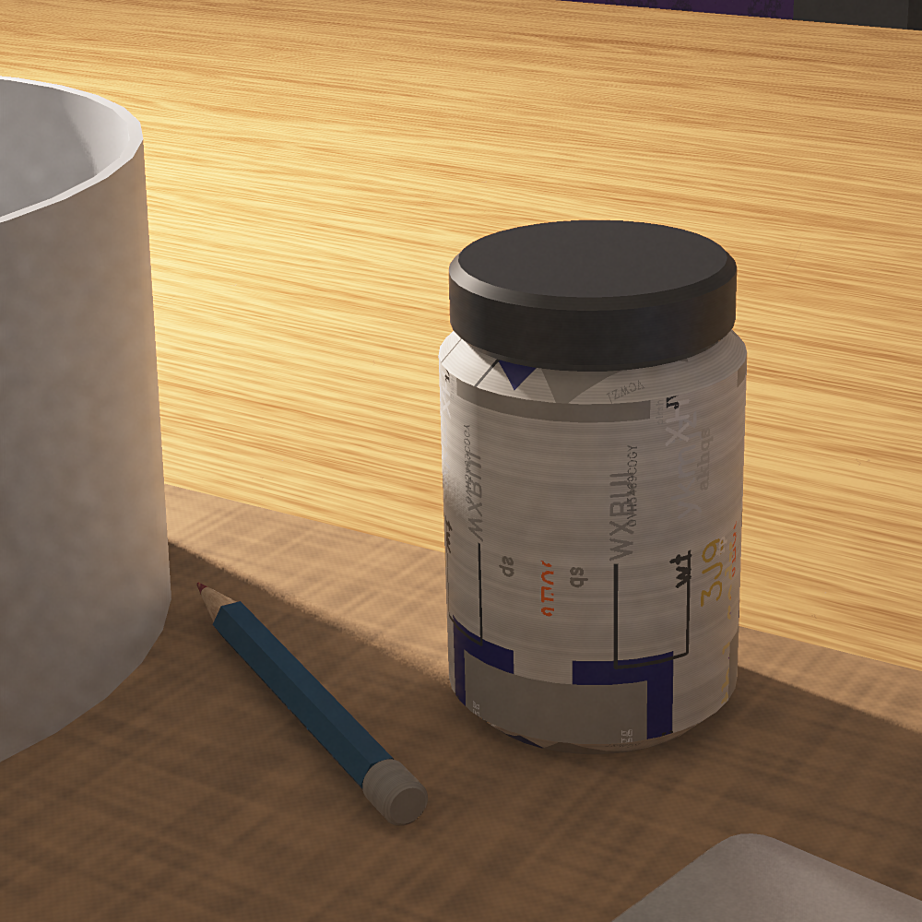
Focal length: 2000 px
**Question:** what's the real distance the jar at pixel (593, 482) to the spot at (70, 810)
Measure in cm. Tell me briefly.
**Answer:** ~12.5 cm

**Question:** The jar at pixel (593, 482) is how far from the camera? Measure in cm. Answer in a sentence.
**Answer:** Its depth is about 39.0 cm.

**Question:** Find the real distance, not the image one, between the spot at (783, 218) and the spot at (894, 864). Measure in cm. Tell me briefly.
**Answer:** 45.6 cm or so.

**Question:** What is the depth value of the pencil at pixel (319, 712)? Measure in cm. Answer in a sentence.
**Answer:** I'd say 42.2 cm.

